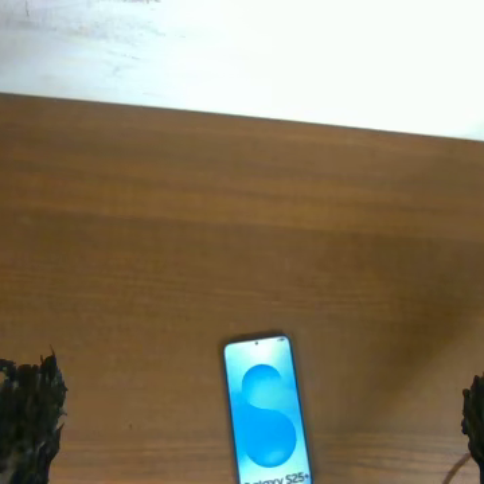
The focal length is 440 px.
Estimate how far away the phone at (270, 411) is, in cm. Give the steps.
Actual size ≈ 7.4 cm
Opposite edges: (231, 417), (300, 407)
Size in the image = √((300 − 231)² + (417 − 407)²) = 70 px
Distance = focal length × actual size / size in the image = 440 × 7.4 / 70 = 46.5 cm
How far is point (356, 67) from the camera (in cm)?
47.3
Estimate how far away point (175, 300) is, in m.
0.486
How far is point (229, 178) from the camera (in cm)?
53.7
